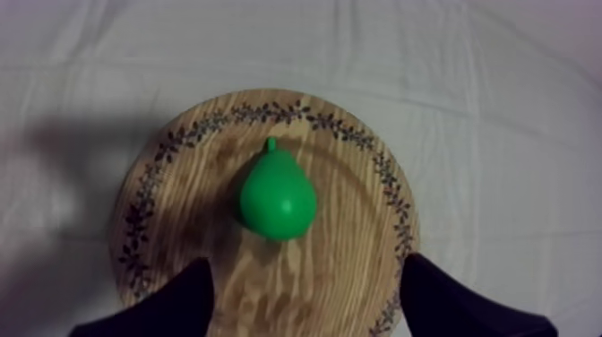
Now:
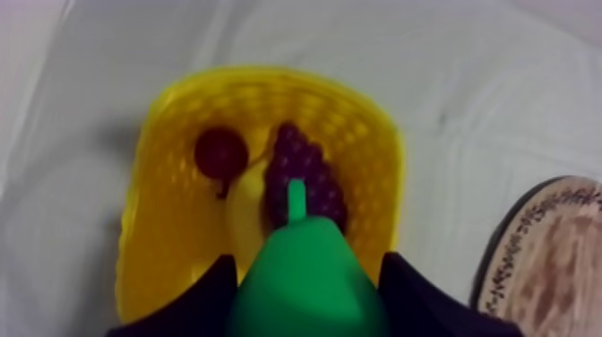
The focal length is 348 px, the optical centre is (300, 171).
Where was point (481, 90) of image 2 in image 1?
[138, 33]
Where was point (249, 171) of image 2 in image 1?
out of view
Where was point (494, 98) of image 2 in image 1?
[155, 38]
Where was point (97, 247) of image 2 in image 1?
out of view
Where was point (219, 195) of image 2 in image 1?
out of view
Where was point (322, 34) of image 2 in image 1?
out of view
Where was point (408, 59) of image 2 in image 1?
[59, 19]
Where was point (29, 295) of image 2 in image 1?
out of view
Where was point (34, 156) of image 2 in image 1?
out of view
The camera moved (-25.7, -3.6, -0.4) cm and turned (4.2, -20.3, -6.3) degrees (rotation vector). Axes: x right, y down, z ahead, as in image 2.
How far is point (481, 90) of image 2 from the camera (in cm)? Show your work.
Match in image 1: (138, 33)
Lens distortion: too large to triangulate
Depth by eye ≈ 37.6 cm
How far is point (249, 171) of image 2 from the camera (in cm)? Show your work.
Match in image 1: out of view, so can't triangulate
Depth by eye ≈ 32.1 cm
